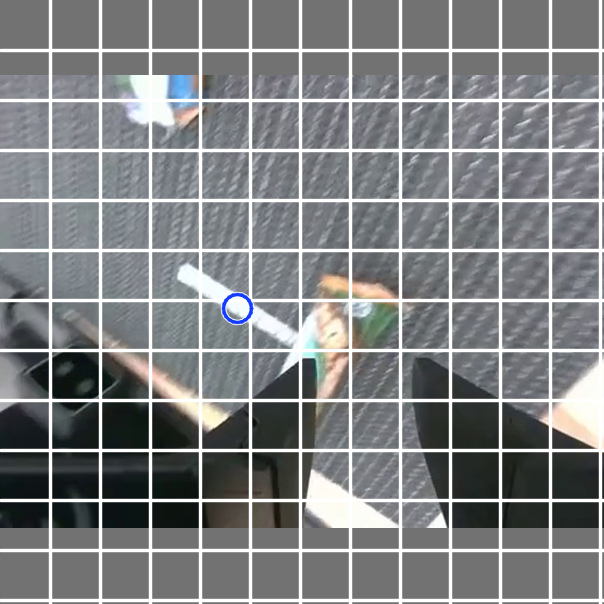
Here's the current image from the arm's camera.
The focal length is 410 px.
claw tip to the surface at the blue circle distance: 14 cm
